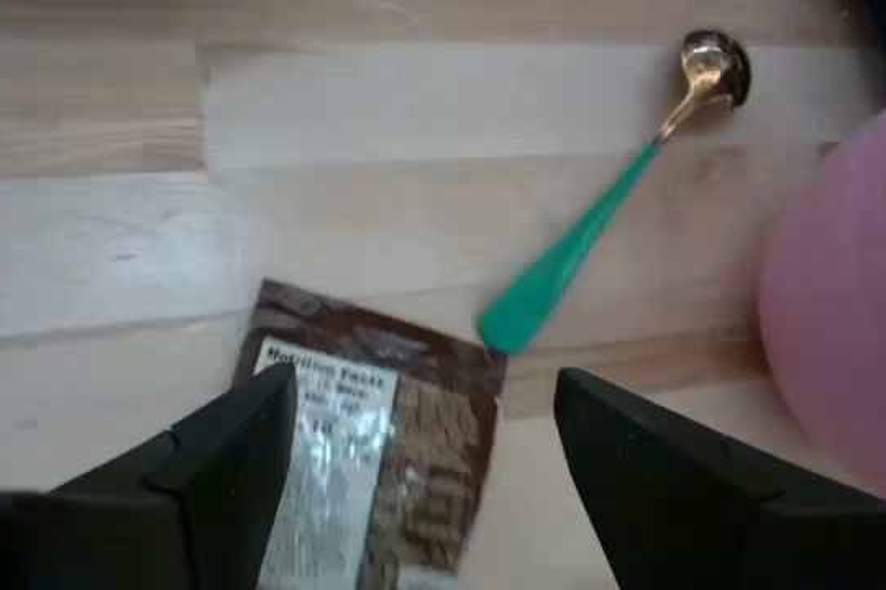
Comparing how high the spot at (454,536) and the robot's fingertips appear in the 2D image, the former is lower.
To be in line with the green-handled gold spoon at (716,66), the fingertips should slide 118 millimetres right.
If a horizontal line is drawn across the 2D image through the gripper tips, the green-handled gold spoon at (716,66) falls above it.
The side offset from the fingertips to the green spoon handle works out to 33 millimetres right.
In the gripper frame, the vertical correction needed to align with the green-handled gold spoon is 67 millimetres up.
